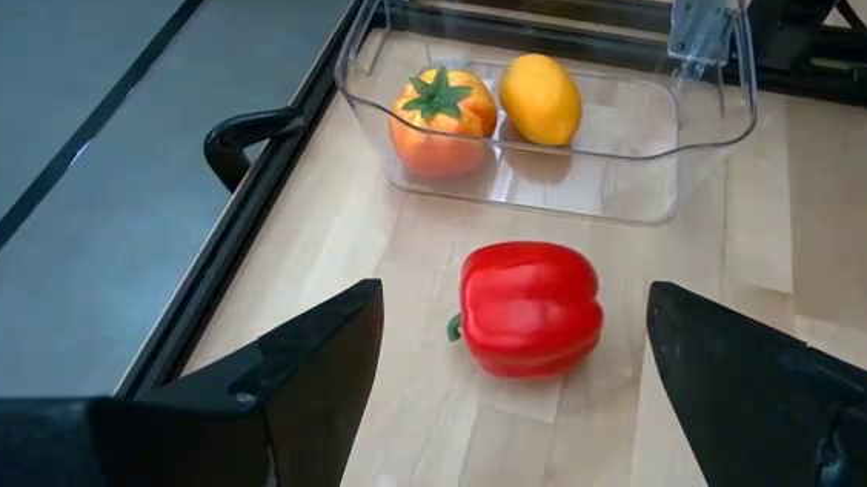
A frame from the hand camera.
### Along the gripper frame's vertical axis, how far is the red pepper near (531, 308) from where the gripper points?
Down 3.2 inches.

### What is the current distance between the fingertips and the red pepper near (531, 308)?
6.3 inches.

